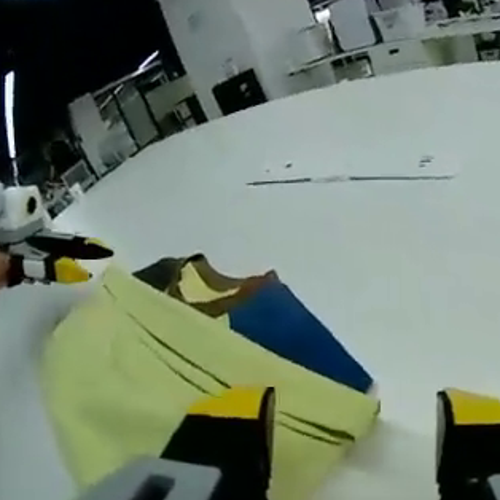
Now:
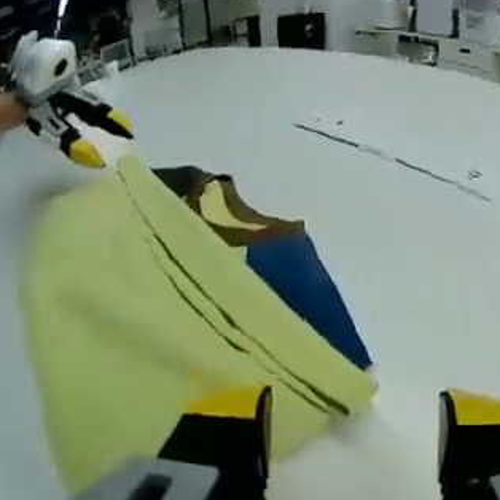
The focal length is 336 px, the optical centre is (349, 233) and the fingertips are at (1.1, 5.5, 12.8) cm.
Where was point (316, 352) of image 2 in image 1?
[312, 390]
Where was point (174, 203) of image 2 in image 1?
[158, 297]
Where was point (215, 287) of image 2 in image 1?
[209, 360]
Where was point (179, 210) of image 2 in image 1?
[163, 303]
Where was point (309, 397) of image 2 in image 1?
[313, 433]
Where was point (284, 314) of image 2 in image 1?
[275, 364]
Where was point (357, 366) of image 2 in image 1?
[357, 389]
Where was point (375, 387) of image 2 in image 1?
[377, 405]
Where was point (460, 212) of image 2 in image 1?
[425, 201]
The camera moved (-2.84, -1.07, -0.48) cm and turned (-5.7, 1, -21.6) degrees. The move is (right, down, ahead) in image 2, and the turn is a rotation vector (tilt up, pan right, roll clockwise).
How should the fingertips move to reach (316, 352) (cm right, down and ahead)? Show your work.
Same point in image 1: (312, 390)
Lens distortion: too large to triangulate
Estimated depth: about 16.4 cm
Right of the camera: about -1.7 cm
Down from the camera: about 6.1 cm
From the fingertips = (right, down, depth) - fingertips = (-1.7, 6.1, 16.4) - (1.1, 5.5, 12.8) = (-2.8, 0.6, 3.6) cm
Between the fingers? no
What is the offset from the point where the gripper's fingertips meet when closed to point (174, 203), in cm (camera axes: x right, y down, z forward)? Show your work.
Same point in image 1: (158, 297)
Lens distortion: too large to triangulate
Estimated depth: about 27.3 cm
Right of the camera: about -15.8 cm
Down from the camera: about -2.8 cm
From the fingertips = (right, down, depth) - fingertips = (-15.8, -2.8, 27.3) - (1.1, 5.5, 12.8) = (-16.9, -8.3, 14.5) cm
Between the fingers? no
